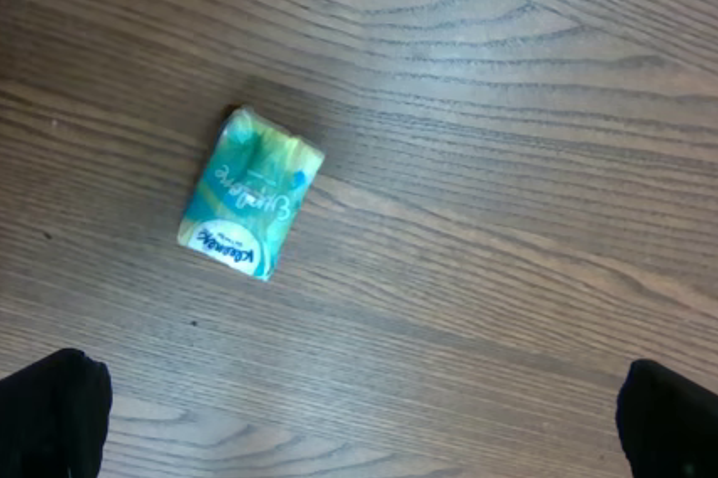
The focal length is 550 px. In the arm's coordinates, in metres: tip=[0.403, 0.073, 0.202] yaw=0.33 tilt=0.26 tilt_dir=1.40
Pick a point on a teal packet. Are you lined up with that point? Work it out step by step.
Teal packet: at (263, 165)
Where the gripper would land: (309, 175)
Error right in the image ≈ -0.022 m
Error up in the image ≈ 0.006 m
Image right, in the arm's axes = (cos(yaw), sin(yaw)) = (cos(0.33), sin(0.33)) = (0.946, 0.324)
Image up, in the arm's axes = (-sin(yaw), cos(yaw)) = (-0.324, 0.946)
Move = error right × image right + error up × image up = -0.022 × (0.946, 0.324) + 0.006 × (-0.324, 0.946) = (-0.023, -0.001) m
Goal = tip + move = (0.403, 0.073) + (-0.023, -0.001) = (0.380, 0.072) m
Length of the move = √((-0.023)² + (-0.001)²) = 0.023 m
Lined up (within 0.02 m)? 0.023 ≥ 0.02, so no
